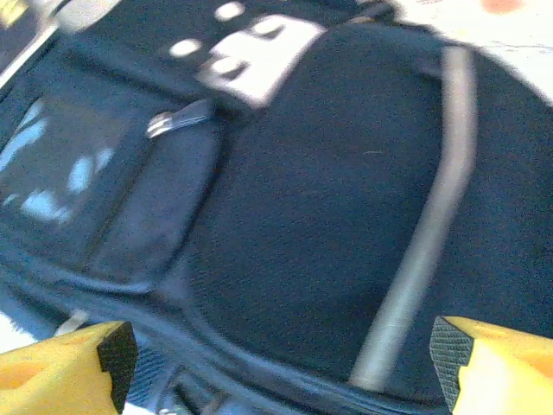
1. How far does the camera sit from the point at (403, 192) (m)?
~0.185 metres
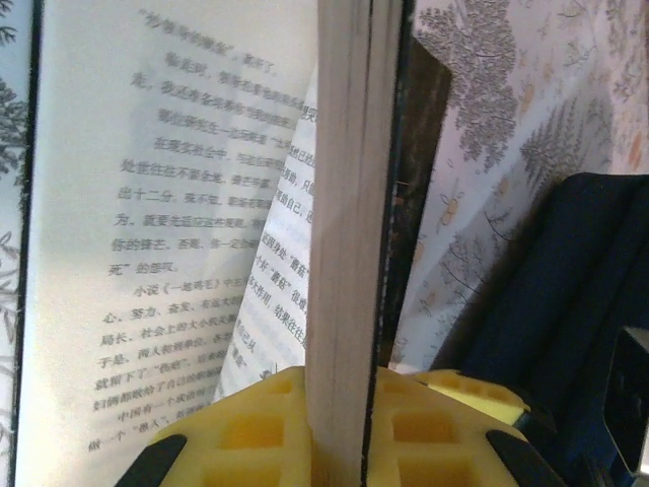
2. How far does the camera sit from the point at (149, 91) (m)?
~0.106 metres
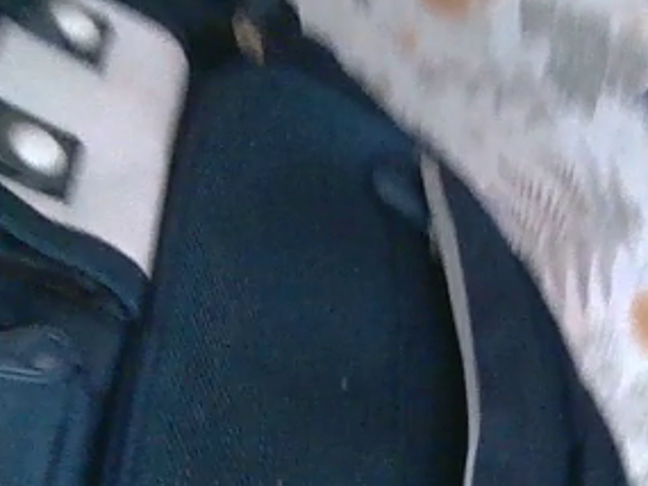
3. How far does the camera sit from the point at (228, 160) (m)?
~0.293 metres
